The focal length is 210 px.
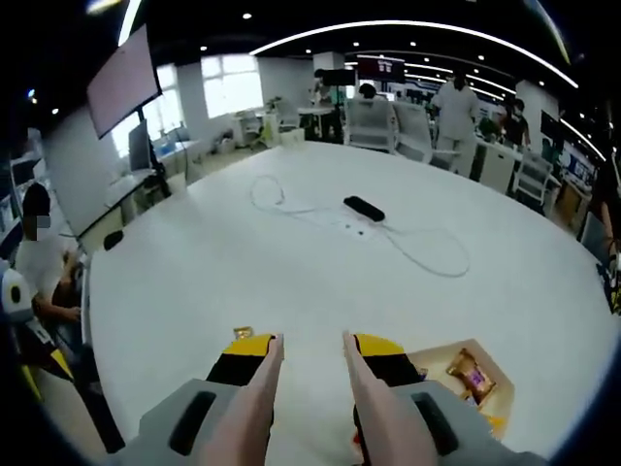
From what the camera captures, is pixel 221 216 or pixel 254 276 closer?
pixel 254 276

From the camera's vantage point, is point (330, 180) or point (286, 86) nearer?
point (330, 180)

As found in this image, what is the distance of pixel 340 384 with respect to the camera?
0.20 meters

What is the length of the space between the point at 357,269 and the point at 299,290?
10.3 cm

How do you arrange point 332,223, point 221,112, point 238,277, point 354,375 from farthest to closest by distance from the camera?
1. point 221,112
2. point 332,223
3. point 238,277
4. point 354,375

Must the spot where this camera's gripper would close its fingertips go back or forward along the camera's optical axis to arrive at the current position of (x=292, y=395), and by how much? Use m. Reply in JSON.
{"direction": "forward", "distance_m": 0.063}

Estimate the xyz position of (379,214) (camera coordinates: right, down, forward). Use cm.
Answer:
(14.5, -5.9, 43.3)

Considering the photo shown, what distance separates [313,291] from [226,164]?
380.0 cm

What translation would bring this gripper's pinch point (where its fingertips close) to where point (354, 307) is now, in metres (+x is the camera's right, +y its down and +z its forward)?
(0.048, 0.041, 0.155)

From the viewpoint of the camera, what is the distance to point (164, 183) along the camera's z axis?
0.82 meters

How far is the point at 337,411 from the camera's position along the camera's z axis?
0.17 m

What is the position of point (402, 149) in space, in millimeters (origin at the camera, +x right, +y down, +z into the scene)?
(779, -810, 1567)

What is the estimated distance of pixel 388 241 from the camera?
0.39 metres

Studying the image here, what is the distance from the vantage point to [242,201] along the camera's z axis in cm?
55.3

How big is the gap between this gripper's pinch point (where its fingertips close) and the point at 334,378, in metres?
0.14

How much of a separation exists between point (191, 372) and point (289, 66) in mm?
6447

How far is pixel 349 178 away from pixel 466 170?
1896 millimetres

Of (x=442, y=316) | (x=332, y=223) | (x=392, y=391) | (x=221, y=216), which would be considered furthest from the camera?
(x=221, y=216)

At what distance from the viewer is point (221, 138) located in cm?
411.5

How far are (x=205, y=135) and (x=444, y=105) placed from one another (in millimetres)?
4617

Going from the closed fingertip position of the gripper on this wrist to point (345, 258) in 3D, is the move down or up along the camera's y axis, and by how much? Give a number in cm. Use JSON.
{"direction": "up", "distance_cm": 2.4}

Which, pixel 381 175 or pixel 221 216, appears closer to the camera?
pixel 221 216

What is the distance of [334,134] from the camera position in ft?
12.15

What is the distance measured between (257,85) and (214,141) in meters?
1.86

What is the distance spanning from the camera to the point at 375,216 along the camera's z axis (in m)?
0.43

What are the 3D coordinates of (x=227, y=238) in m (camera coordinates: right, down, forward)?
(-0.191, -0.006, 0.428)

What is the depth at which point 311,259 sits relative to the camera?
1.190ft
